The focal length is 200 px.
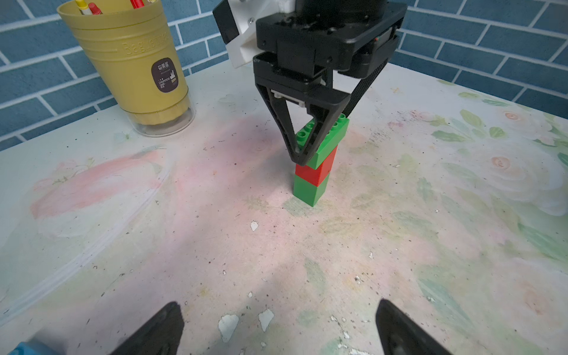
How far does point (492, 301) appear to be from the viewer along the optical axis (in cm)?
19.3

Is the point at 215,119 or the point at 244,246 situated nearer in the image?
the point at 244,246

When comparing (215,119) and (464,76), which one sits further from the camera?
(464,76)

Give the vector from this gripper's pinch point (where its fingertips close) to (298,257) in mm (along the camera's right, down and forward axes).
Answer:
(23, 19, 124)

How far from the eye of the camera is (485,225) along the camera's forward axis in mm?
239

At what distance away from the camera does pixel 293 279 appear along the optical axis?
8.09 inches

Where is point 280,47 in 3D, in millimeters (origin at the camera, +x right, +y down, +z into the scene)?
(2, -79, 119)

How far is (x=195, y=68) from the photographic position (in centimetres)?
51.1

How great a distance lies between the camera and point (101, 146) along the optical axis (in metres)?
0.333

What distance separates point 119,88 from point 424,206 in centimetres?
44.1

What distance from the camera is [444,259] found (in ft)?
0.710

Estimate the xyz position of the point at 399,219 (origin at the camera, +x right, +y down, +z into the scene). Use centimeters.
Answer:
(14.9, 3.4, 24.4)

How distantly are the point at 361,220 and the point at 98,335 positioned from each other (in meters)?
0.288

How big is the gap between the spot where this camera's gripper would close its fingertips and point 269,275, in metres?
0.118

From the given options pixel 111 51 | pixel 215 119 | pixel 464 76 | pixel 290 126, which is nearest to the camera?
pixel 290 126

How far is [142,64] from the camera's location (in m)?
0.266

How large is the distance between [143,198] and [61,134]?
243 mm

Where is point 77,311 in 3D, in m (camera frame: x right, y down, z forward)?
(-0.195, 0.110, 0.192)

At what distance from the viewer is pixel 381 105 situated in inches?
15.53

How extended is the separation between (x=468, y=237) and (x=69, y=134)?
2.043ft

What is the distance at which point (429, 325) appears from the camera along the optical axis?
18.2cm

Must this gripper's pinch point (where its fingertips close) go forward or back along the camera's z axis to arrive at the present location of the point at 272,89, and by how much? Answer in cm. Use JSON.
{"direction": "forward", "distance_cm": 5.0}

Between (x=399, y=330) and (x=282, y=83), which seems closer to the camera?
(x=399, y=330)

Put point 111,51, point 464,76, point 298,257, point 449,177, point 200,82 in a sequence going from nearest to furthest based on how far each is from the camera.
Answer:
point 298,257 → point 111,51 → point 449,177 → point 200,82 → point 464,76

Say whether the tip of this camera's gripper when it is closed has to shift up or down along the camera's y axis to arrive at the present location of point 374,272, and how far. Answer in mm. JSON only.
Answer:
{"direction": "down", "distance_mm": 30}

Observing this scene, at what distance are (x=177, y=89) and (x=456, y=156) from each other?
0.445m

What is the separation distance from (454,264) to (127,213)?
1.276 feet
